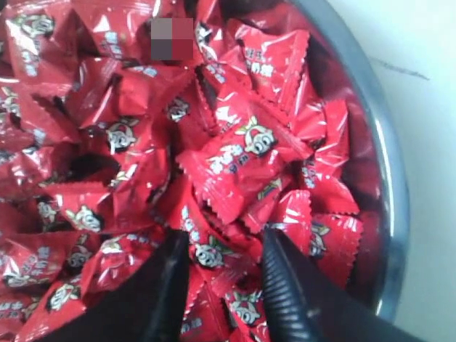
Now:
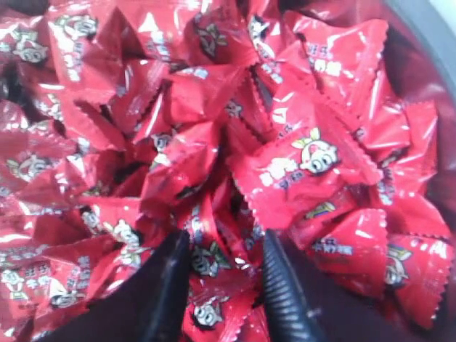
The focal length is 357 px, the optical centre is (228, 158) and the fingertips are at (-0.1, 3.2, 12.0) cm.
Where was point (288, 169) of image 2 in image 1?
[235, 154]
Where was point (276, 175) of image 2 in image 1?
[225, 161]
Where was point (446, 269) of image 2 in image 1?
[357, 241]
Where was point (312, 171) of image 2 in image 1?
[255, 153]
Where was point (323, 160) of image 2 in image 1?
[263, 141]
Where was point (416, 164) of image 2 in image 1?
[332, 152]
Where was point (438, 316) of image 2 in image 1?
[351, 281]
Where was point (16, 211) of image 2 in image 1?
out of view
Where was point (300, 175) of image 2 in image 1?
[246, 158]
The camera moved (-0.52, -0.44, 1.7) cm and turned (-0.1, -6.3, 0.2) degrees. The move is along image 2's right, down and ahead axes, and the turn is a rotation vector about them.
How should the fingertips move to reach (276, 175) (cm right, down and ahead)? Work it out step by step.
Match in image 1: (225, 161)
Lens distortion: small
Corrected for the turn = (225, 161) rotated by (0.1, 6.3, -0.2) degrees = (264, 160)
Parallax in y = 160 - 175 = -15 px
Pixels from centre = 160 - 158 = 2 px
Depth = (focal length * move down - pixels from centre * move ahead) / parallax = (357 * (-0.44) - 2 * 1.7) / (-15) = (-157.08 - 3.4) / (-15) = -160.48 / (-15) = 10.7 cm
Right of the camera = (x - centre x) * depth / focal length = (276 - 228) * 10.7 / 357 = 1.4 cm
Down from the camera = (y - centre y) * depth / focal length = (175 - 158) * 10.7 / 357 = 0.5 cm
From the fingertips = (right, down, depth) - fingertips = (1.4, 0.5, 10.7) - (-0.1, 3.2, 12.0) = (1.5, -2.7, -1.3) cm
Between the fingers? no
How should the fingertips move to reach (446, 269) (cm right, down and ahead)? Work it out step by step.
Match in image 1: (357, 241)
Lens distortion: small
Corrected for the turn = (357, 241) rotated by (0.1, 6.3, -0.2) degrees = (404, 244)
Parallax in x = 404 - 446 = -42 px
Pixels from centre = 404 - 228 = 176 px
Depth = (focal length * move right - pixels from centre * move ahead) / parallax = (357 * (-0.52) - 176 * 1.7) / (-42) = (-185.64 - 299.2) / (-42) = -484.84 / (-42) = 11.5 cm
Right of the camera = (x - centre x) * depth / focal length = (446 - 228) * 11.5 / 357 = 7.0 cm
Down from the camera = (y - centre y) * depth / focal length = (269 - 158) * 11.5 / 357 = 3.6 cm
From the fingertips = (right, down, depth) - fingertips = (7.0, 3.6, 11.5) - (-0.1, 3.2, 12.0) = (7.1, 0.4, -0.5) cm
Between the fingers? no
